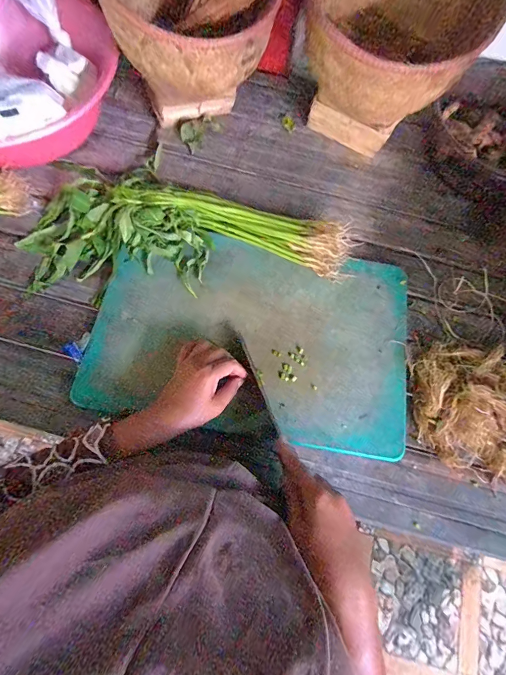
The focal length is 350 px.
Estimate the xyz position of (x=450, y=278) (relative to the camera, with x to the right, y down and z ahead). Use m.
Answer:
(0.324, -0.097, 0.569)

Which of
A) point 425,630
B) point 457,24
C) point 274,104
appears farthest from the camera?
point 425,630

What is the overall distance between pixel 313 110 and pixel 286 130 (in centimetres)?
5.9

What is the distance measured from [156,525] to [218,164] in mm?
584

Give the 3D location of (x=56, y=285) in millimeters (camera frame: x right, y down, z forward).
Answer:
(-294, -77, 519)

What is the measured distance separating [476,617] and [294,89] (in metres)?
1.764

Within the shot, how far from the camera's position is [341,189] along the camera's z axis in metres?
0.622

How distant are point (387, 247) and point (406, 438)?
309mm

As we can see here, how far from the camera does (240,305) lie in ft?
1.670

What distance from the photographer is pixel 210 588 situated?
0.744 feet

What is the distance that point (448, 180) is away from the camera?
636 mm

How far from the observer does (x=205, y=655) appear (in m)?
0.194

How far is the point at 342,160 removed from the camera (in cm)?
64.1

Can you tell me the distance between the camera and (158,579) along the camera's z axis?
0.215 m

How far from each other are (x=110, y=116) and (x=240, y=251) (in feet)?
1.133

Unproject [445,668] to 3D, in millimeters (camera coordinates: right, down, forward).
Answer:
(671, 1154, 1214)

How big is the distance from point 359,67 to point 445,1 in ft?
0.835

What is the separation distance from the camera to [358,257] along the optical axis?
1.852ft

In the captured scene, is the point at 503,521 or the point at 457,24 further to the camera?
the point at 457,24

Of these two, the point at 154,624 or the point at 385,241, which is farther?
the point at 385,241

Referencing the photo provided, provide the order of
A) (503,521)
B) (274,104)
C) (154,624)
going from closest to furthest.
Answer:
(154,624)
(503,521)
(274,104)

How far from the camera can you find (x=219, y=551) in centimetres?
25.5

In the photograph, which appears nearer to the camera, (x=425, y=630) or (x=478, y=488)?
(x=478, y=488)
